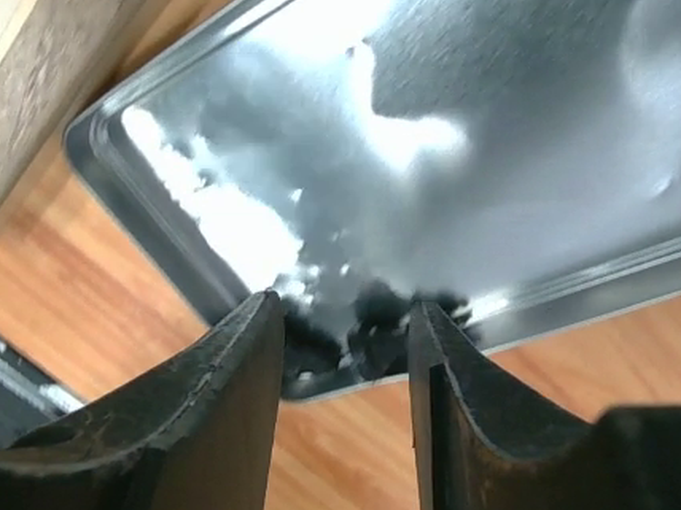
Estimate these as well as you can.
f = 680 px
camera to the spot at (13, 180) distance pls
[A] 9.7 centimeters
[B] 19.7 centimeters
[B]

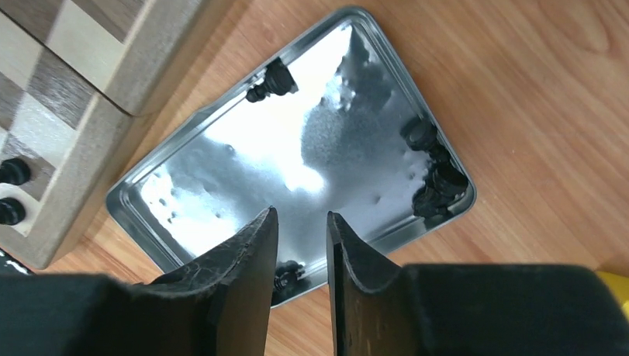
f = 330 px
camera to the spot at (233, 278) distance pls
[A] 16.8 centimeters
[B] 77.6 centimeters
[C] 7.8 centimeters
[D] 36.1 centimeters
[C]

